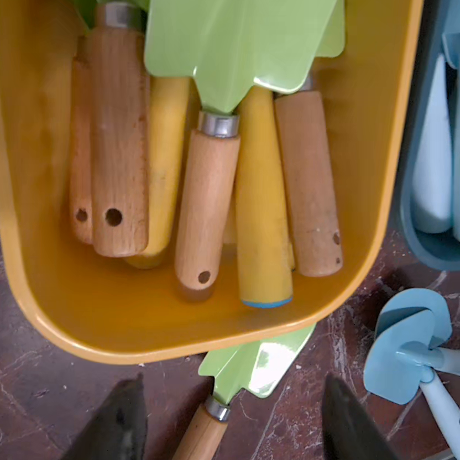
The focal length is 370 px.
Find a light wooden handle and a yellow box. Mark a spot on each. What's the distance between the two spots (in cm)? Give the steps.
Light wooden handle: at (301, 114), depth ≈ 16.8 cm
Yellow box: at (113, 312), depth ≈ 16.8 cm
Offset across the image ≈ 11.9 cm
Depth offset = 16.8 - 16.8 = 0.0 cm
Distance = √(offset across the image² + depth offset²) = √(11.9² + 0.0²) = 11.9 cm
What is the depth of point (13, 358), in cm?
20.6
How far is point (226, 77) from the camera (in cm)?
14.9
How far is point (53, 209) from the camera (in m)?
0.171
